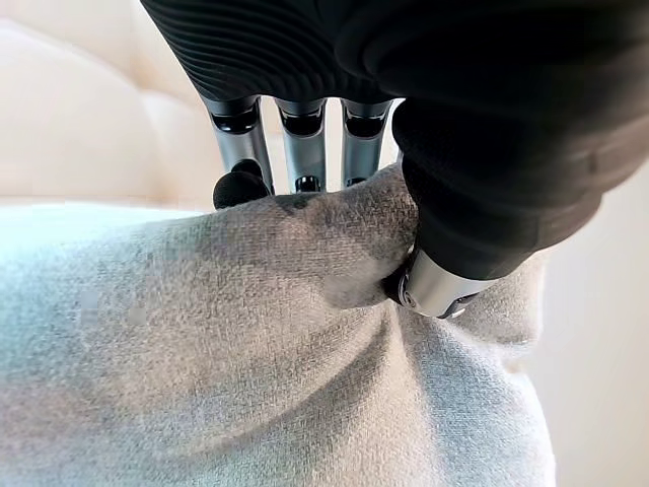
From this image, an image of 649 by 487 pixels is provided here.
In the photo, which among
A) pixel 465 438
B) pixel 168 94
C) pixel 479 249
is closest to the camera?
pixel 479 249

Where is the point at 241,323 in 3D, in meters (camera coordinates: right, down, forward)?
(-0.023, 0.016, 0.082)

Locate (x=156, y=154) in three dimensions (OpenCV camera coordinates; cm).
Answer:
(-31.1, -19.0, 56.4)

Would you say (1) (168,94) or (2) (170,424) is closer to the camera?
(2) (170,424)

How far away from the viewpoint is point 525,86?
40 mm

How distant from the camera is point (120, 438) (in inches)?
3.61

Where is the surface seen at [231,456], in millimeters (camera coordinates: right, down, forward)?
(-29, 56, 92)

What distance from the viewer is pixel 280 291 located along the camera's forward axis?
0.08m

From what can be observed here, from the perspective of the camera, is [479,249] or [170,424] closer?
[479,249]

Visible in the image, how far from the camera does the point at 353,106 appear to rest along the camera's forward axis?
110 millimetres

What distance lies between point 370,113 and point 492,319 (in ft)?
0.28

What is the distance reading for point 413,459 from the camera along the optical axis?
101 mm

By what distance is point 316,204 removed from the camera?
0.272 feet

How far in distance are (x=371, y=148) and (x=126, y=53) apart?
0.59 m

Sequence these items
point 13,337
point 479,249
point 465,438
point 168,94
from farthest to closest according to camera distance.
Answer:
point 168,94, point 465,438, point 13,337, point 479,249

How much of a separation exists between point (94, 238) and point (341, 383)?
0.265ft

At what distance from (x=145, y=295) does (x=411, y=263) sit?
7.2 centimetres

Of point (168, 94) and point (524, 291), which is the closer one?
point (524, 291)

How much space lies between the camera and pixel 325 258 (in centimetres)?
8.0

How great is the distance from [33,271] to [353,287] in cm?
8.9

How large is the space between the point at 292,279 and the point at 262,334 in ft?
0.06

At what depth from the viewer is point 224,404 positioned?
0.292ft

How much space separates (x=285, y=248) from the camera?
0.08m
